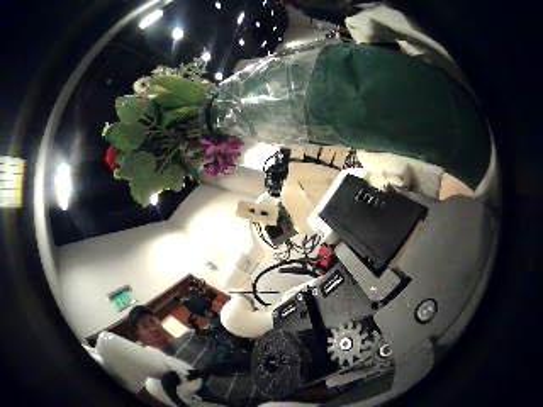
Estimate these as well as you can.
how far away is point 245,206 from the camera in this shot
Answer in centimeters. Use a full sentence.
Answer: Point 245,206 lies at roughly 21.0 centimeters from the camera.
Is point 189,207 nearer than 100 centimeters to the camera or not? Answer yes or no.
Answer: no
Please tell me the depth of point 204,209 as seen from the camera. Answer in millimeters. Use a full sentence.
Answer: Measured from the camera, point 204,209 is 2922 millimeters away.
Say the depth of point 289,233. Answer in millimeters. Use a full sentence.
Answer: In camera coordinates, point 289,233 has a depth of 252 millimeters.
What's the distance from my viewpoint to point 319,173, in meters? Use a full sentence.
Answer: In camera coordinates, point 319,173 has a depth of 0.214 meters.
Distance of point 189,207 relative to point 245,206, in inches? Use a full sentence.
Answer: Point 245,206 and point 189,207 sit about 131.9 inches from each other.
